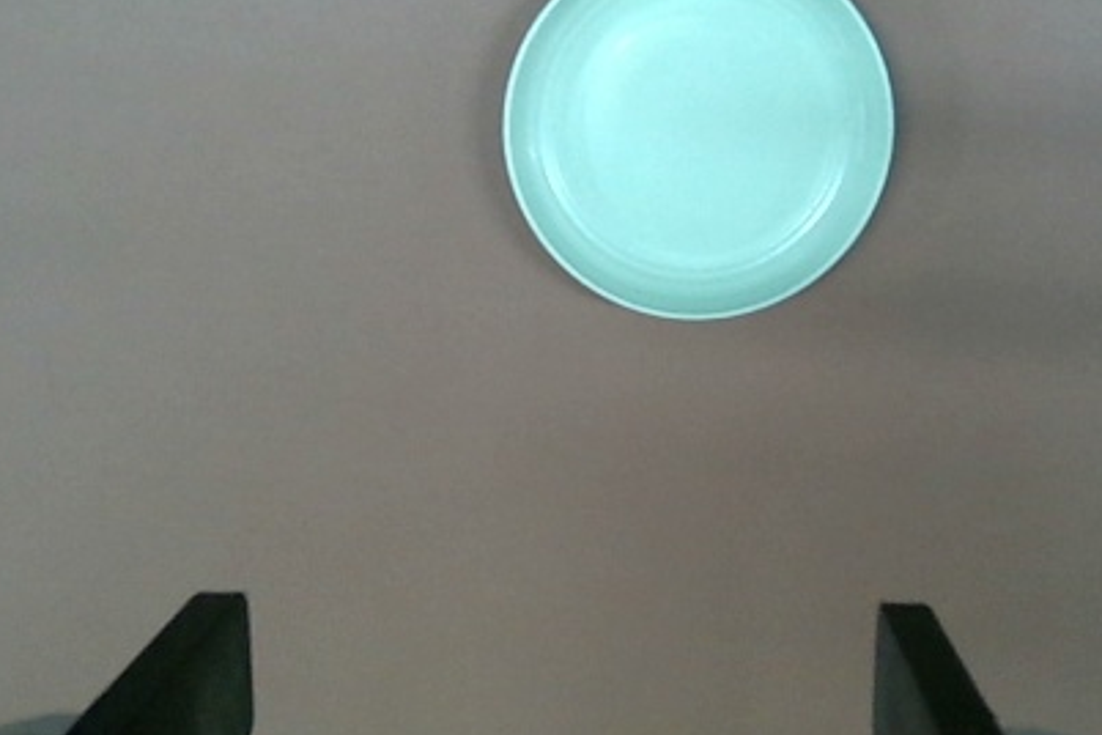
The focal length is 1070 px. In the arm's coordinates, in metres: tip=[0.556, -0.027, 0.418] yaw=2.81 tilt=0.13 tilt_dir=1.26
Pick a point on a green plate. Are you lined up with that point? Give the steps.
Green plate: pixel (694, 127)
Where the gripper would land: (611, 202)
Gap right in the picture ≈ 0.045 m
Gap up in the picture ≈ 0.040 m
Picture right, in the arm's axes = (cos(yaw), sin(yaw)) = (cos(2.81), sin(2.81)) = (-0.946, 0.326)
Picture up, in the arm's axes = (-sin(yaw), cos(yaw)) = (-0.326, -0.946)
Move = gap right · picture right + gap up · picture up = 0.045 · (-0.946, 0.326) + 0.040 · (-0.326, -0.946) = (-0.056, -0.023) m
Target = tip + move = (0.556, -0.027) + (-0.056, -0.023) = (0.500, -0.050) m
Distance to move = √((-0.056)² + (-0.023)²) = 0.061 m
Lined up (within 0.02 m)? 0.061 ≥ 0.02, so no
